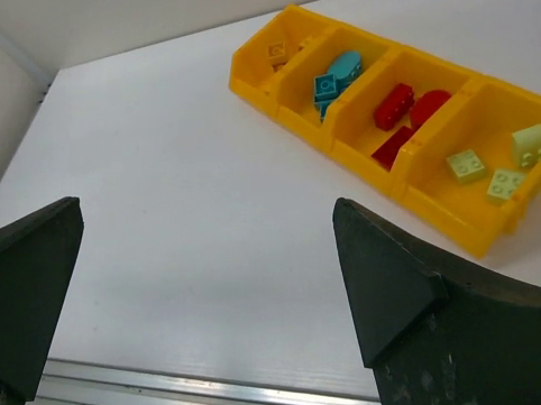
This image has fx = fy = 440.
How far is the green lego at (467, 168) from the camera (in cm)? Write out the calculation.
True size: about 3.7 cm
Edges: (460, 153), (474, 181)
Apparent size = sqrt((474 - 460)^2 + (181 - 153)^2) = 31 px
Depth = focal length * true size / apparent size = 440 * 3.7 / 31 = 52.5 cm
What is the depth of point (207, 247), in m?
0.645
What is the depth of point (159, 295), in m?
0.631
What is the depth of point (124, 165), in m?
0.831
